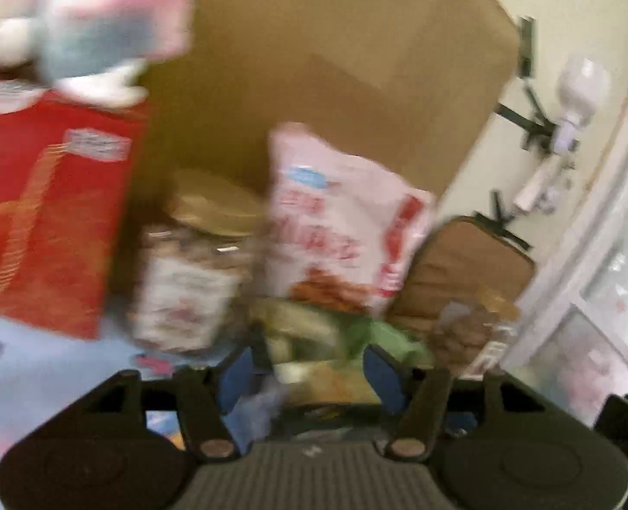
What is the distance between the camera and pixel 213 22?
0.238 metres

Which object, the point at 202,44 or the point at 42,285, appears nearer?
the point at 42,285

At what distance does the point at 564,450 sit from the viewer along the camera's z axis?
0.141ft

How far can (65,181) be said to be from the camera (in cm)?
15.6

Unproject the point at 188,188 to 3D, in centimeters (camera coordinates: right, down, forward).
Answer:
(-9.4, -5.0, 22.6)

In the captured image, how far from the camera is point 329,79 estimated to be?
11.87 inches

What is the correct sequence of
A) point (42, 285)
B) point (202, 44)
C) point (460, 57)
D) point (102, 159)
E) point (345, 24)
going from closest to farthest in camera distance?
point (102, 159) → point (42, 285) → point (202, 44) → point (345, 24) → point (460, 57)

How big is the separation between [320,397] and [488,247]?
1.388ft

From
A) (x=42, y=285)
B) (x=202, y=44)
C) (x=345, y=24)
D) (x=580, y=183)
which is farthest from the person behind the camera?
(x=580, y=183)

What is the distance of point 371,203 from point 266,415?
0.244m

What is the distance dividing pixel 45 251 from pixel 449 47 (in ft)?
1.491

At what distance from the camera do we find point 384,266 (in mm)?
372

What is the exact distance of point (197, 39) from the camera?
0.242 meters

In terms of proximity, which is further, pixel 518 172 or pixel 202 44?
pixel 518 172

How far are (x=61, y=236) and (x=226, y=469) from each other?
20.7cm

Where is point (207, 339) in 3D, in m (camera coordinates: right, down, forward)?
(-0.095, 0.075, 0.272)

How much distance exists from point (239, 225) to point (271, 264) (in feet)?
0.279

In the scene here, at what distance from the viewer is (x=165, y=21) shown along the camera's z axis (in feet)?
0.532

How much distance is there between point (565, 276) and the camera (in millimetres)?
564

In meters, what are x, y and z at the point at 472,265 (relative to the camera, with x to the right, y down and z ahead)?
(0.265, 0.015, 0.495)

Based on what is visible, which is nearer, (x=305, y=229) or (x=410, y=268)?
(x=305, y=229)

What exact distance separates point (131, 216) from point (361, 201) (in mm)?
246

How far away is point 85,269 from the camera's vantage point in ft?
0.637
